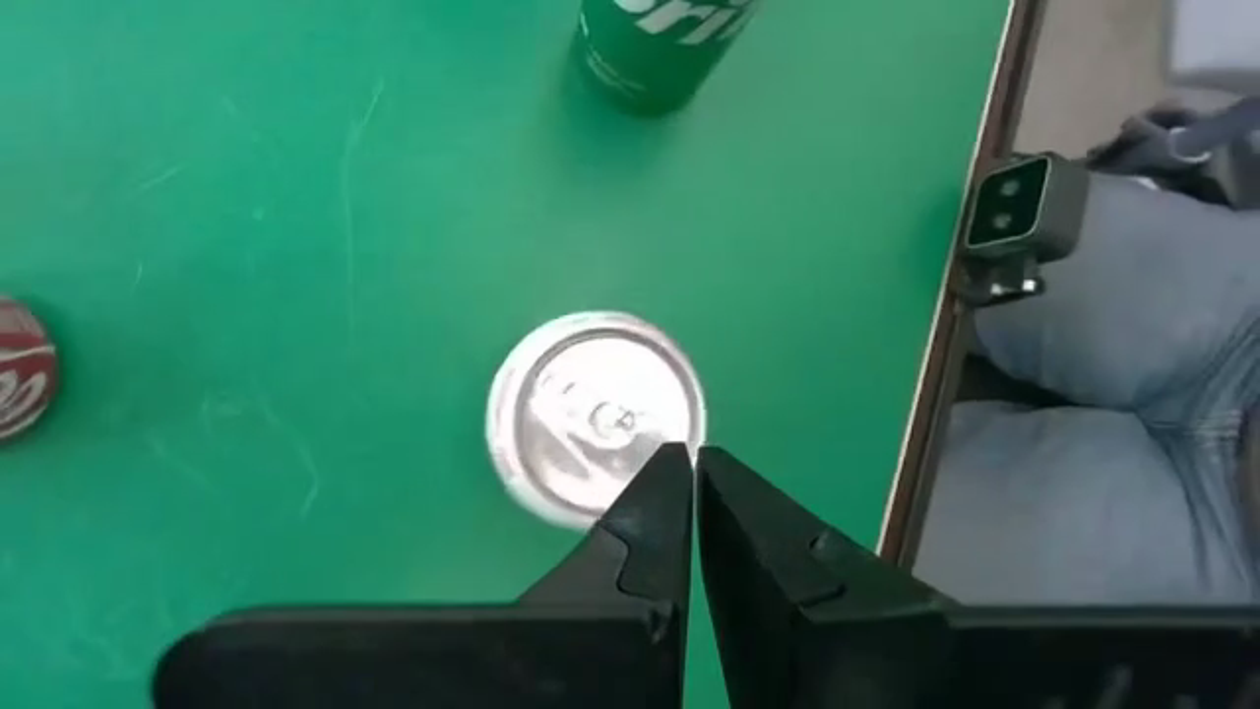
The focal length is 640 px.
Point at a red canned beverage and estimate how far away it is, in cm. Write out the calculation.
Pixel: (28, 353)
Edge pixels: (28, 310), (28, 428)
Apparent span = 428 - 310 = 118 px
Physical span ≈ 4.4 cm
Distance = focal length · physical span / apparent span = 640 · 4.4 / 118 = 23.9 cm
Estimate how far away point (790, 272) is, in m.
0.322
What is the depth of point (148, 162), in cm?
25.6
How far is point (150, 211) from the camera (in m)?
0.256
